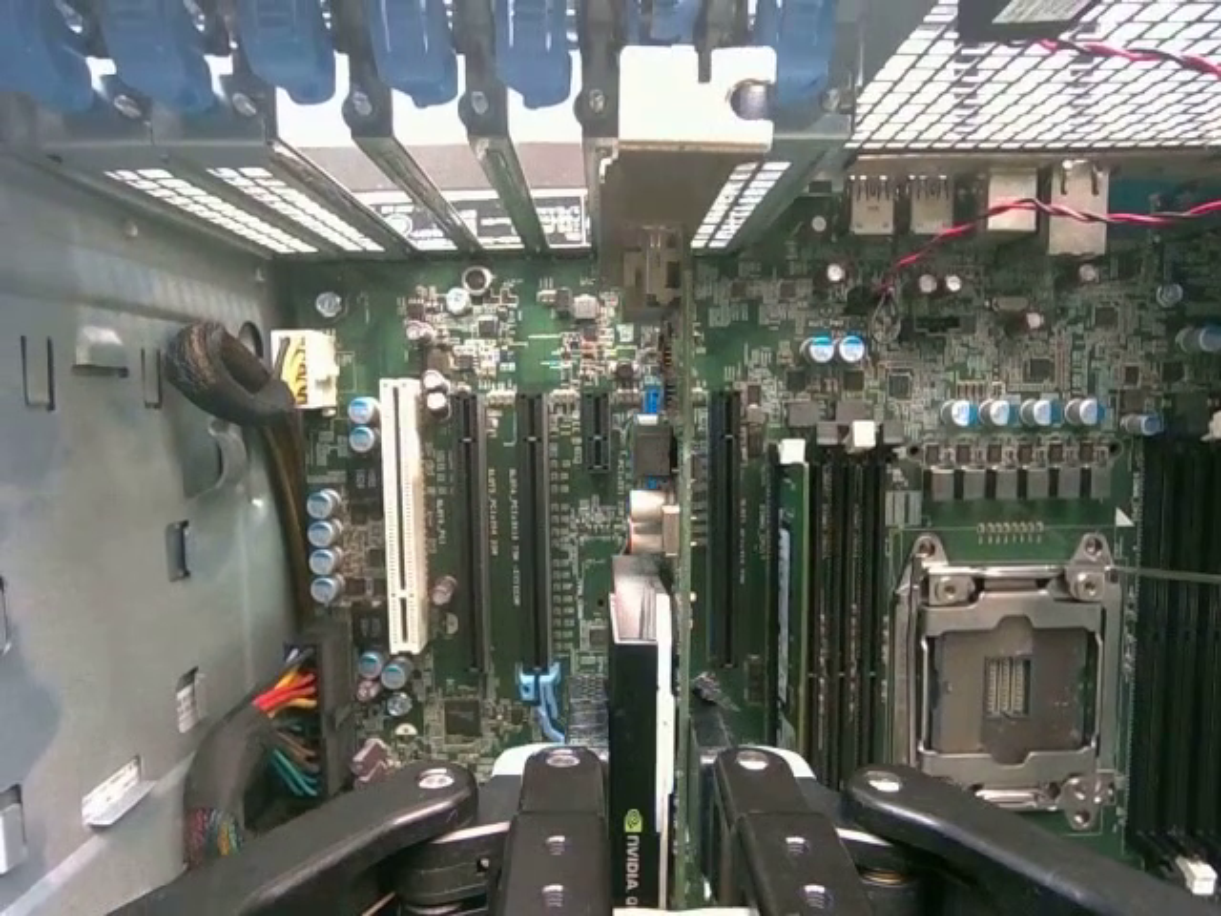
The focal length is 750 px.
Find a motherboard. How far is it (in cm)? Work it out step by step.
Location: (901, 457)
Endpoints: (310, 474), (1142, 536)
Size in pixels = sqrt((1142 - 310)^2 + (536 - 474)^2) = 834 px
Physical size: about 27.5 cm
Depth = focal length * physical size / size in pixels = 750 * 27.5 / 834 = 24.7 cm
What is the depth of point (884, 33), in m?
0.131
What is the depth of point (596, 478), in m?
0.245
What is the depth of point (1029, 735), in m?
0.250
